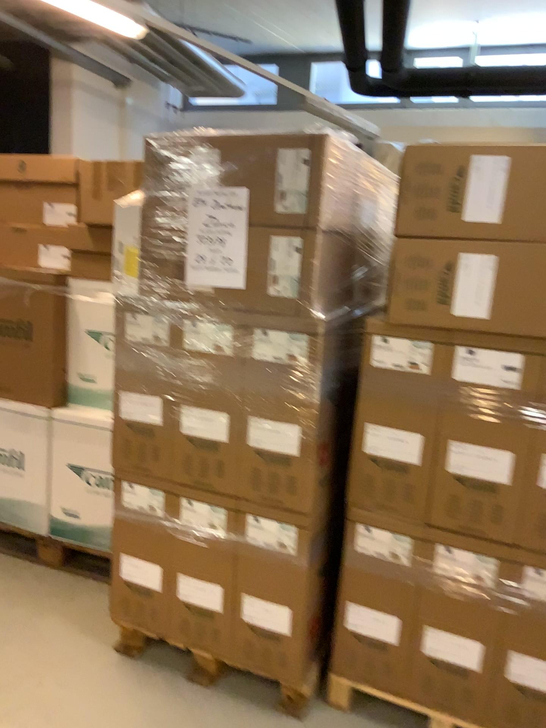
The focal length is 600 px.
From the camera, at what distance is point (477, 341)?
5.71 ft

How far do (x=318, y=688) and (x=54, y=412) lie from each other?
63.0 inches

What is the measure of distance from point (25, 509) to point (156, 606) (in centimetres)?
103

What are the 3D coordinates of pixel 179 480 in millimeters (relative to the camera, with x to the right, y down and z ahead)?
(-318, 427, 2072)

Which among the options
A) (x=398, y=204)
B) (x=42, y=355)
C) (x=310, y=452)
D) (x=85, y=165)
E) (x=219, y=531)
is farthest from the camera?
(x=42, y=355)

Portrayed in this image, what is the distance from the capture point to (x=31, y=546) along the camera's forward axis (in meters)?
2.92

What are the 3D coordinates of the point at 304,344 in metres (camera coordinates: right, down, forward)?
(0.10, -0.04, 1.83)

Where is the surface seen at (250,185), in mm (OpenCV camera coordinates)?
(-64, -509, 1799)

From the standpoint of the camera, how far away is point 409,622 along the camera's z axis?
6.44 feet

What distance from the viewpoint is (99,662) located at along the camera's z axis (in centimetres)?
223

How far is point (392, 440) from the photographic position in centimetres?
190

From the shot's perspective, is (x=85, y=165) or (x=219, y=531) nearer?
(x=219, y=531)

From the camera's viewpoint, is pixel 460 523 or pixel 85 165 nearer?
pixel 460 523

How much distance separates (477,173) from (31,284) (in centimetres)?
197

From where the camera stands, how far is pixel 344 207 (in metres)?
2.00

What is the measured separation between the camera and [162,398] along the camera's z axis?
6.68ft

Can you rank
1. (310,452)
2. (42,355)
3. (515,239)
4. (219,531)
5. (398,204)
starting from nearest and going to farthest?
(515,239) < (398,204) < (310,452) < (219,531) < (42,355)

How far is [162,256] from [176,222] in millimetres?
121

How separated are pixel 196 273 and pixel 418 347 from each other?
0.72 meters

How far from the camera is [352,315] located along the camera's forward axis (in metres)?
2.05

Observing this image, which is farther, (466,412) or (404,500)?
(404,500)

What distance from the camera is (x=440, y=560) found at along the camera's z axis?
1888mm

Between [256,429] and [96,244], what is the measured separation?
4.10 feet
